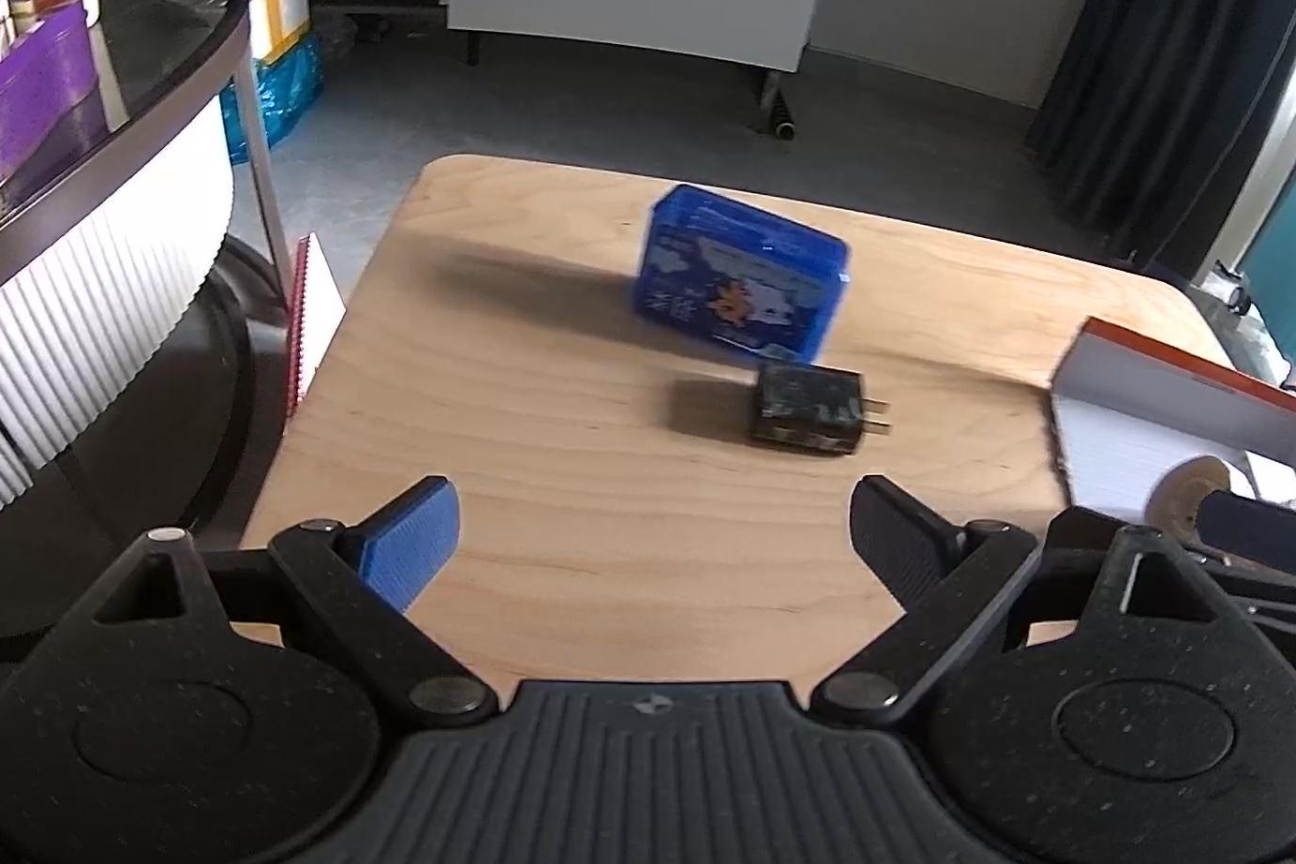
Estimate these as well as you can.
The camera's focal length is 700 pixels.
Question: How wide should I open the fingers to get around the blue tin near (752, 280)?
Options: 5.1 inches | 3.4 inches
Answer: 3.4 inches

